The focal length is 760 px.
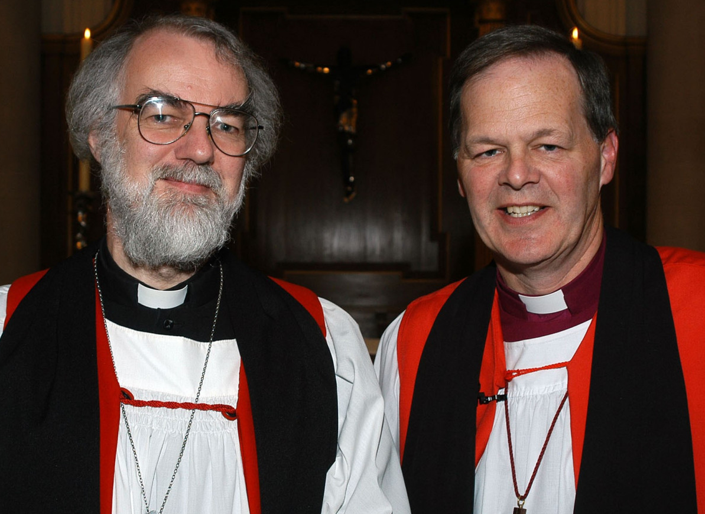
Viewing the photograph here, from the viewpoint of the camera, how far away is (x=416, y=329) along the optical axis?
2.57m

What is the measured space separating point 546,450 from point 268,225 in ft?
12.8

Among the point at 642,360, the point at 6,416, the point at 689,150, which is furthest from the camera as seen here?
the point at 689,150

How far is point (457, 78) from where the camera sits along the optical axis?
2.38 metres

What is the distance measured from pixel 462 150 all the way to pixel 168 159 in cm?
87

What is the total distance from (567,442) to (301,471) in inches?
29.9

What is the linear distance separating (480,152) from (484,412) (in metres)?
0.77

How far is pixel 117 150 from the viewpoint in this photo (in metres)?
2.12

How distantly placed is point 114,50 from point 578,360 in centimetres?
161

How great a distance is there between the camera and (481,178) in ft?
7.23

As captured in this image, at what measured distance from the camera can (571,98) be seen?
2208mm

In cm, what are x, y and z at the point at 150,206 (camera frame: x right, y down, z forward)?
(-53, -13, 200)

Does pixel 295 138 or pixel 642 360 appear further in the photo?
pixel 295 138

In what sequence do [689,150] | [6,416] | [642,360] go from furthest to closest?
[689,150]
[642,360]
[6,416]

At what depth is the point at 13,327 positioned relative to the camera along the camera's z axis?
6.36ft

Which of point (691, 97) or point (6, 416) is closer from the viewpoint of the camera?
point (6, 416)

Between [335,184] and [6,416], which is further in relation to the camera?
[335,184]

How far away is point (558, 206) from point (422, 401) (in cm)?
73

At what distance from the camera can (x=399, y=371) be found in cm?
252

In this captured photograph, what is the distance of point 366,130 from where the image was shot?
5.80 metres

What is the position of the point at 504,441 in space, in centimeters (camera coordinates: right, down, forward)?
(44, 53, 221)

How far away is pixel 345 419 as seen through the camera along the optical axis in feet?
6.70

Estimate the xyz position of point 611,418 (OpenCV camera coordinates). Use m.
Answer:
(0.70, 0.44, 2.09)
